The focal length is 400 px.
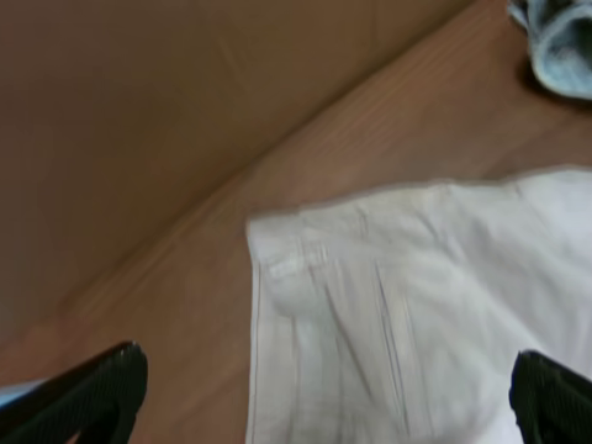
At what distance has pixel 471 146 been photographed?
0.38 meters

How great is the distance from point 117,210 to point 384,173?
0.802 ft

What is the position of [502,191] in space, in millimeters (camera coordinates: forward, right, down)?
(358, 194, -28)

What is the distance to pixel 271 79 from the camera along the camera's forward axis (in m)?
0.34

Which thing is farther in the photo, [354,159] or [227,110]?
[354,159]

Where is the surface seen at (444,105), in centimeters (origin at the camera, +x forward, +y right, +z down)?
(39.7, 15.2, -11.9)

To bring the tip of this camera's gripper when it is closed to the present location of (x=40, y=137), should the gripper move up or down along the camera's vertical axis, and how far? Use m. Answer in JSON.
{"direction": "up", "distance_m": 0.085}

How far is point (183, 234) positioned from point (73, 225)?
4.19 inches

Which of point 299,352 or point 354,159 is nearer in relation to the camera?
point 299,352

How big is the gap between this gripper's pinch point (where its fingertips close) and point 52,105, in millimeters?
229

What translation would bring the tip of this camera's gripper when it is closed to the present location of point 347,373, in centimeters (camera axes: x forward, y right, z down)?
(25.1, 3.8, 9.8)

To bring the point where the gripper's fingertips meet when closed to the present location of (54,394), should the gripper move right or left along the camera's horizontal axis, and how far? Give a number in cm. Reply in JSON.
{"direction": "left", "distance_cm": 4.8}

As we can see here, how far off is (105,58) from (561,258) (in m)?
0.37

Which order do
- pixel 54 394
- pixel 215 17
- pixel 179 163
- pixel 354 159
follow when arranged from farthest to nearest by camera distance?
pixel 354 159, pixel 179 163, pixel 215 17, pixel 54 394

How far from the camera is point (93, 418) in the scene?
7.9cm

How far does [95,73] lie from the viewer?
0.787ft

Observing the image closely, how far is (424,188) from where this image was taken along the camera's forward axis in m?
0.38

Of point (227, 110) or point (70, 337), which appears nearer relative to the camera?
point (227, 110)

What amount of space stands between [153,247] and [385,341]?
0.821 feet

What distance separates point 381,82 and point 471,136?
0.11 meters

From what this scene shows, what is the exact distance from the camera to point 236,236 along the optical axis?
0.41 metres

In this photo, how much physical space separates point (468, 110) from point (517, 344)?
8.96 inches

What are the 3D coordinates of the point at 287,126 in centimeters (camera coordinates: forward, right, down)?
(41.1, -0.7, -9.7)

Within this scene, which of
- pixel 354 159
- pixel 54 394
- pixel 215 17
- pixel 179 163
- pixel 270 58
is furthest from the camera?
pixel 354 159

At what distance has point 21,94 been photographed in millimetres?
225

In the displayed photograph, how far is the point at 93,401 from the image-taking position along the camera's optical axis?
7.8 cm

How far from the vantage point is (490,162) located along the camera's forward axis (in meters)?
0.37
